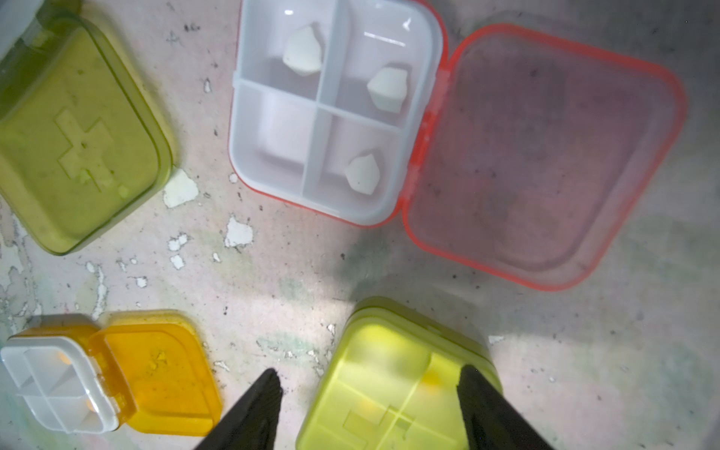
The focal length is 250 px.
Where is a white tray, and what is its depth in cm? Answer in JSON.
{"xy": [316, 141], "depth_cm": 8.7}
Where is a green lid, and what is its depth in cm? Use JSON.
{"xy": [86, 158], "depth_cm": 12.4}
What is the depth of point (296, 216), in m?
0.12
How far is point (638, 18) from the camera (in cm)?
7.8
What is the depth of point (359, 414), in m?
0.11
